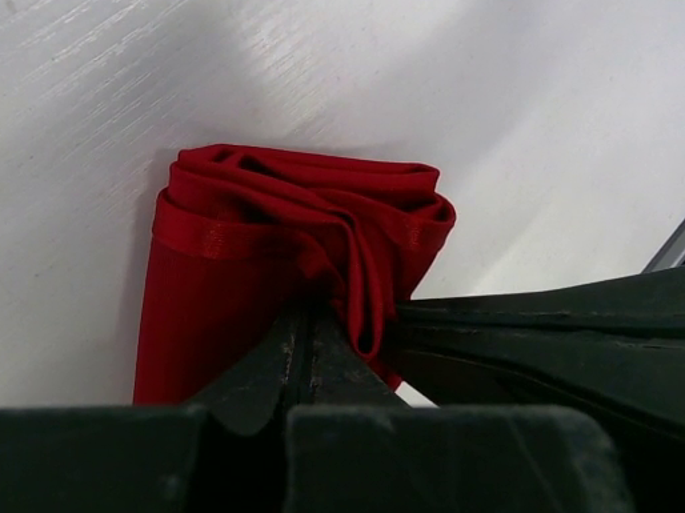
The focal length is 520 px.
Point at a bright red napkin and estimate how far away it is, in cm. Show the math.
Location: (260, 229)
Opposite edges: (149, 270), (408, 297)
Apparent size = √((408 - 149)² + (297 - 270)²) = 260 px
Real size ≈ 6.3 cm
Distance from the camera = focal length · real size / apparent size = 520 · 6.3 / 260 = 12.6 cm
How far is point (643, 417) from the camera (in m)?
0.079
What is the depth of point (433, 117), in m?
0.162
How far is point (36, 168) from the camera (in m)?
0.101
